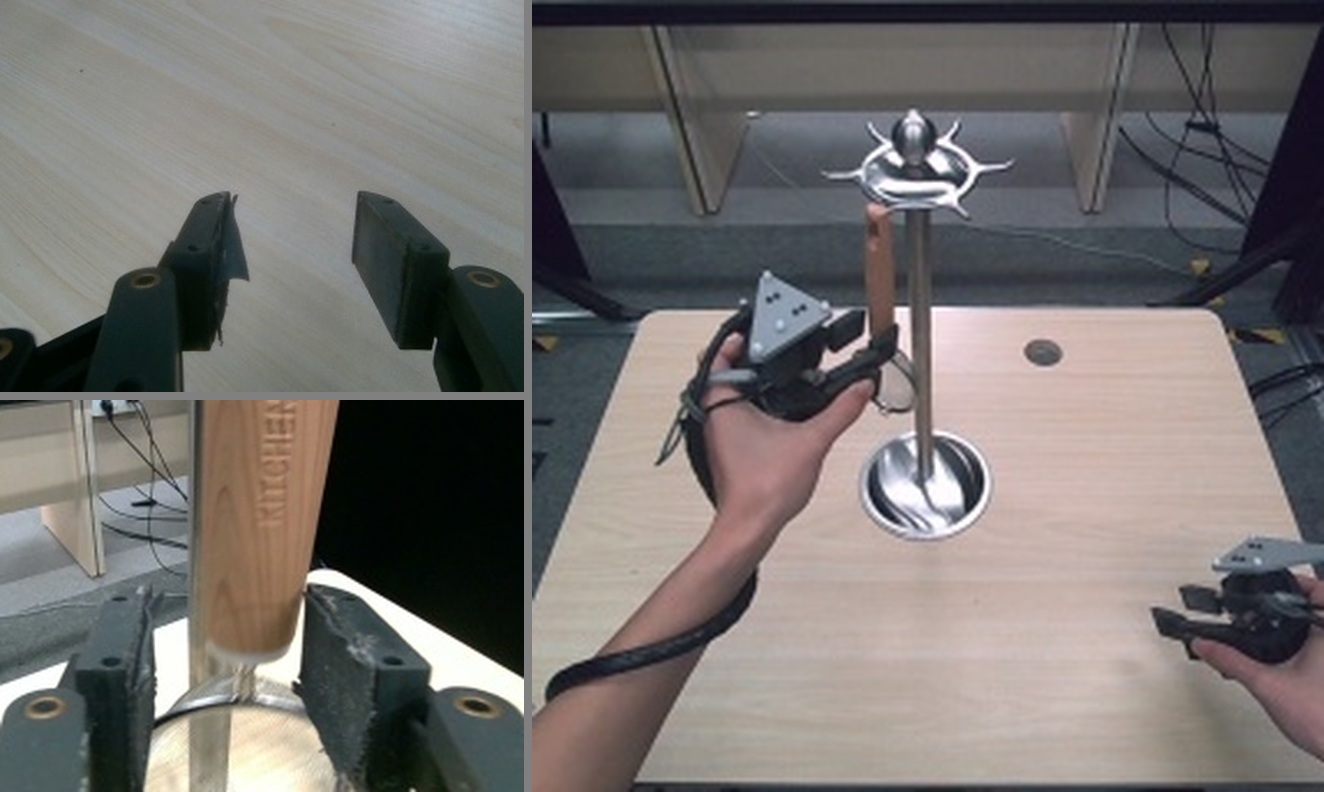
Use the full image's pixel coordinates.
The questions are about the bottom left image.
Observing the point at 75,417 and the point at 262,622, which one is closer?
the point at 262,622

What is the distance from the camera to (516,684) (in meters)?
0.557

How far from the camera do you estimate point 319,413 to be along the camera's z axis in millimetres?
86

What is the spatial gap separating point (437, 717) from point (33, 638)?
1636 millimetres

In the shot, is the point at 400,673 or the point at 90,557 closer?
the point at 400,673

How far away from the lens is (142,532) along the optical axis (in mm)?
2185

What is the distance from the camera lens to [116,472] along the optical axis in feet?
5.534

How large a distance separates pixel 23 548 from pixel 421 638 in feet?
5.983

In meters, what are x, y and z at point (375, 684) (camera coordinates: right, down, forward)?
(0.017, 0.014, 0.080)

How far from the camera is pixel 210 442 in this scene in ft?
0.282

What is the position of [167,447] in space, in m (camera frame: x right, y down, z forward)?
(-0.339, -0.529, 1.743)

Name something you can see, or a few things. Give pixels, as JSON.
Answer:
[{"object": "wooden-handled small wire strainer", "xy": [271, 474]}]

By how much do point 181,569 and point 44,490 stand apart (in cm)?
60.9

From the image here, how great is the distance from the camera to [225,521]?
91 mm

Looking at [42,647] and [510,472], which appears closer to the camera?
[510,472]

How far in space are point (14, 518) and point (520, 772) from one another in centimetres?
246.2

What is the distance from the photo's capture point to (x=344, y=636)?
0.090 metres

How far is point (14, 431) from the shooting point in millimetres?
1406
